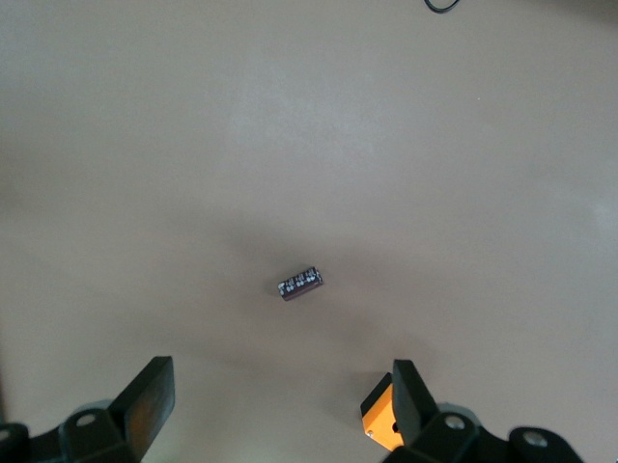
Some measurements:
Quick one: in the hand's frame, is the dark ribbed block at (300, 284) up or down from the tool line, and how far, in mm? Shift 58 millimetres down.
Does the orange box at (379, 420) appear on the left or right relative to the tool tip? Pretty sure it's right.
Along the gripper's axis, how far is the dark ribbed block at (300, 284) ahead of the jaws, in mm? 376 millimetres or so.
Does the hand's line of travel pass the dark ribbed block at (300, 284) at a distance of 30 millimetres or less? nope
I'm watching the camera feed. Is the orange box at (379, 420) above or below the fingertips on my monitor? In the picture, the orange box at (379, 420) is below the fingertips.
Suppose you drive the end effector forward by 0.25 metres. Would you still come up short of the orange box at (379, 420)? yep
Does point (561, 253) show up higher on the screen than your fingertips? Yep.
